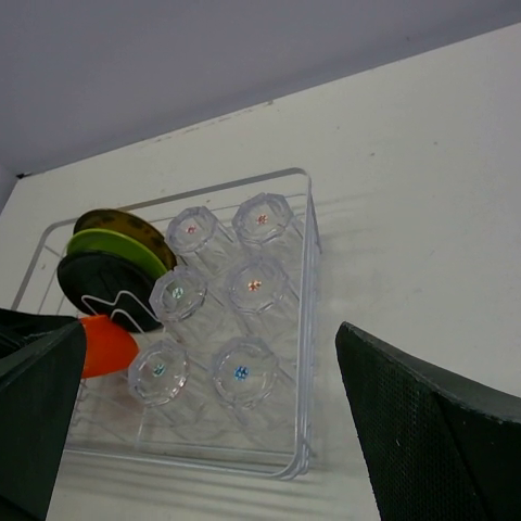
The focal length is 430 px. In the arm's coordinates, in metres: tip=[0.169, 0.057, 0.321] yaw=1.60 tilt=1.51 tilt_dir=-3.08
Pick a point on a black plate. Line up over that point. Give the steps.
Black plate: pixel (98, 274)
Spot straight below the gripper: (374, 471)
Offset right in the image: about -0.256 m
Offset up in the image: about 0.224 m
Image right, in the arm's axes = (cos(yaw), sin(yaw)) = (cos(1.60), sin(1.60)) = (-0.029, 1.000)
Image up, in the arm's axes = (-sin(yaw), cos(yaw)) = (-1.000, -0.029)
Move = offset right * image right + offset up * image up = -0.256 * (-0.029, 1.000) + 0.224 * (-1.000, -0.029) = (-0.217, -0.262) m
Goal = tip + move = (0.169, 0.057) + (-0.217, -0.262) = (-0.048, -0.205) m
Length of the move = sqrt((-0.217)^2 + (-0.262)^2) = 0.340 m
Already lined up (within 0.02 m)? 0.340 >= 0.02, so no
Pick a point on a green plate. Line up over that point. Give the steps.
Green plate: pixel (98, 239)
Spot straight below the gripper: (374, 471)
Offset right in the image: about -0.237 m
Offset up in the image: about 0.250 m
Image right, in the arm's axes = (cos(yaw), sin(yaw)) = (cos(1.60), sin(1.60)) = (-0.029, 1.000)
Image up, in the arm's axes = (-sin(yaw), cos(yaw)) = (-1.000, -0.029)
Move = offset right * image right + offset up * image up = -0.237 * (-0.029, 1.000) + 0.250 * (-1.000, -0.029) = (-0.243, -0.244) m
Goal = tip + move = (0.169, 0.057) + (-0.243, -0.244) = (-0.074, -0.187) m
Length of the move = sqrt((-0.243)^2 + (-0.244)^2) = 0.344 m
Already lined up (within 0.02 m)? 0.344 >= 0.02, so no
